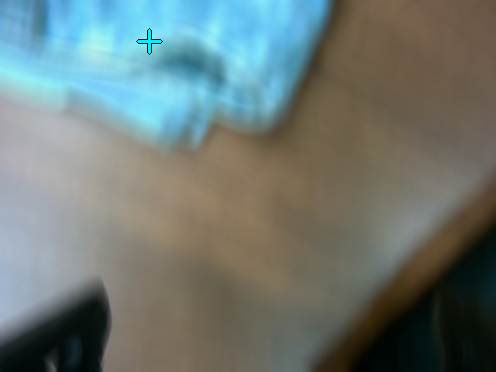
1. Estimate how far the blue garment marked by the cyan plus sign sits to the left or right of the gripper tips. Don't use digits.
Left: five centimetres.
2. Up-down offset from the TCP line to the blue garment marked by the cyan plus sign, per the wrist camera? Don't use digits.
Up: seven centimetres.
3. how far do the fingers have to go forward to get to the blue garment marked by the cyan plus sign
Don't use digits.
Seven centimetres.
